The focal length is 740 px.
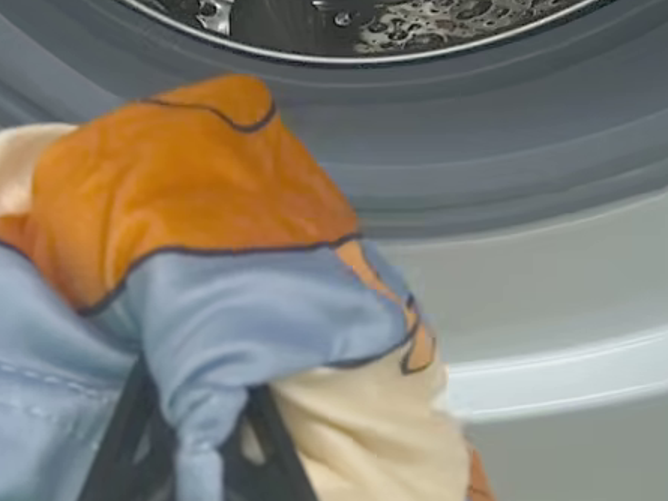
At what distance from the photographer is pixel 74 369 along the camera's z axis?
0.10 metres

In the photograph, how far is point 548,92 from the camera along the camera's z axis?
0.805 feet

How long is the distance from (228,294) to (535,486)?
283 millimetres

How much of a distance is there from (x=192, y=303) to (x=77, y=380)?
22 mm

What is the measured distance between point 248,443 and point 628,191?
19.0 cm

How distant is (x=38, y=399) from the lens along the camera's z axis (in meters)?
0.10

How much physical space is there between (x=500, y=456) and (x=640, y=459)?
0.06m

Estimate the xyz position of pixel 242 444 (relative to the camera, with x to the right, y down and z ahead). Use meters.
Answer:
(-0.011, 0.024, 0.088)

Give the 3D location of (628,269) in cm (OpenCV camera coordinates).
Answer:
(9.6, 0.7, 27.1)

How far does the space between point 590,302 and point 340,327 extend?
198 mm

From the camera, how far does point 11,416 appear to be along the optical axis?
92 mm

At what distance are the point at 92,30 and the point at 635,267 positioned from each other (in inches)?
7.57

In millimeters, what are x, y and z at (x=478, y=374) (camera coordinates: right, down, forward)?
(51, 47, 289)

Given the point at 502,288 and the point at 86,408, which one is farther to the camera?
the point at 502,288

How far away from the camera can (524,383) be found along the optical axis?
28.9 cm

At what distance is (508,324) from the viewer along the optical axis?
0.28 m

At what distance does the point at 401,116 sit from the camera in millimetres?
240

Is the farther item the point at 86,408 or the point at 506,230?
the point at 506,230

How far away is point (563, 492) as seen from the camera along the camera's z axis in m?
0.35

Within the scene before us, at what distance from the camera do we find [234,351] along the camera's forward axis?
93mm
